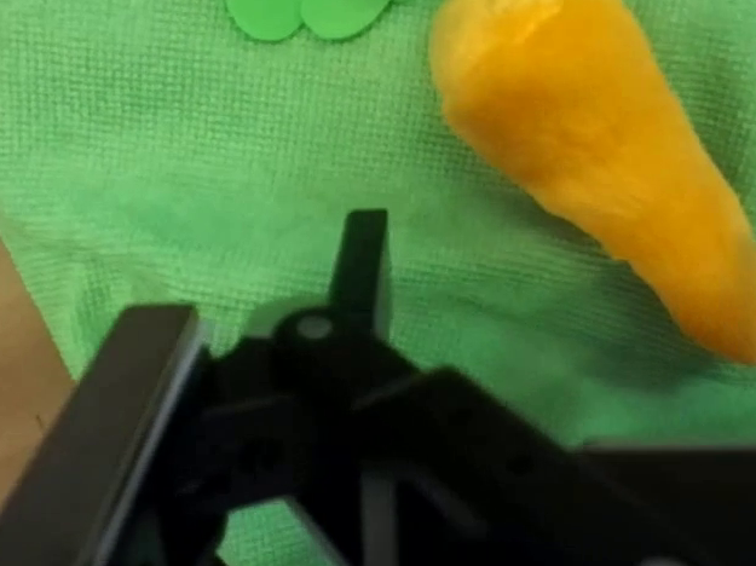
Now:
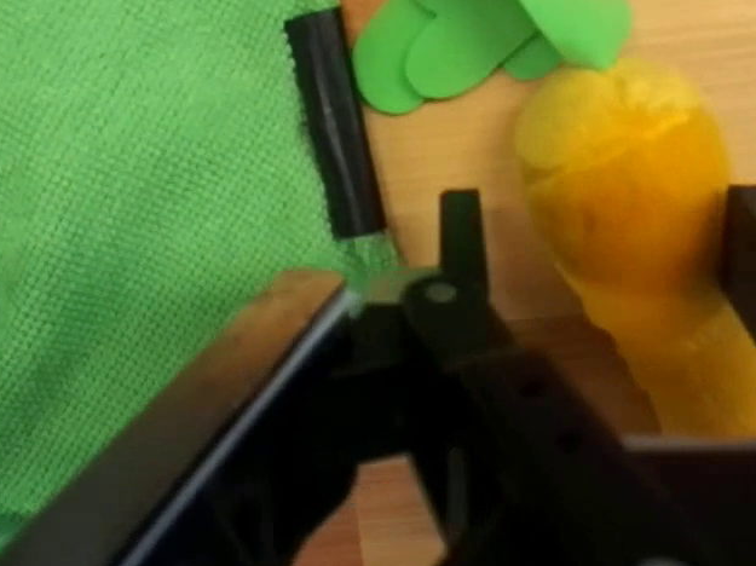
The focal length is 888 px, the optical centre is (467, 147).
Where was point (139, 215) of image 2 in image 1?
out of view
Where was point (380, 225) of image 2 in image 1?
out of view
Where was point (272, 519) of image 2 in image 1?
on the gripper
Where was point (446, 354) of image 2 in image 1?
on the gripper
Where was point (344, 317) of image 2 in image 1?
on the gripper
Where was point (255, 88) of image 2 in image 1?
out of view
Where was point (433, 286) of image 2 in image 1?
on the gripper
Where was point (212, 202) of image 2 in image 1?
out of view
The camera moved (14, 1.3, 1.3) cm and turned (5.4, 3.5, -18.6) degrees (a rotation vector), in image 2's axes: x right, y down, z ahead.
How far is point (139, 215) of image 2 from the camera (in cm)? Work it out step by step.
Match in image 1: out of view, so can't triangulate
Depth ~ 19.5 cm
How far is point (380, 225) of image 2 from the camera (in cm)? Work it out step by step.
Match in image 1: out of view, so can't triangulate
Depth ~ 19.5 cm
